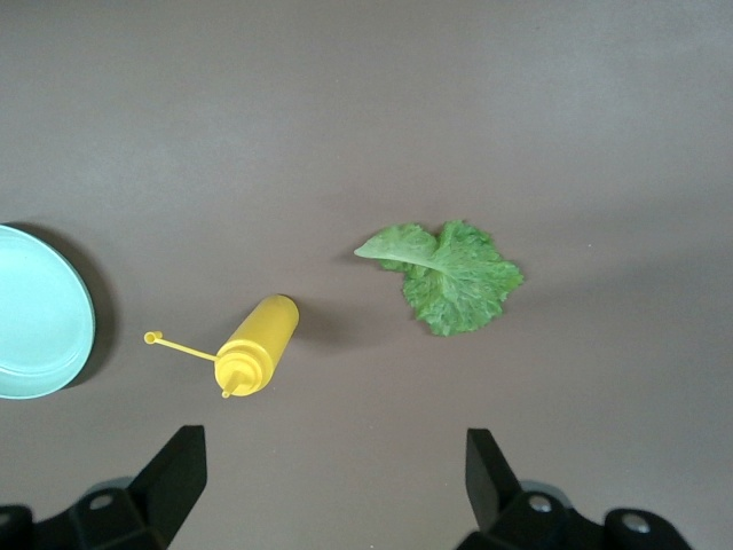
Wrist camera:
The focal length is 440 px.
Question: Tell me: which way should the gripper move sideways to avoid the yellow bottle seen at (x=245, y=361), left or right?
Answer: Right

Question: gripper right or left of the leaf seen at (x=459, y=281)?
Answer: Left

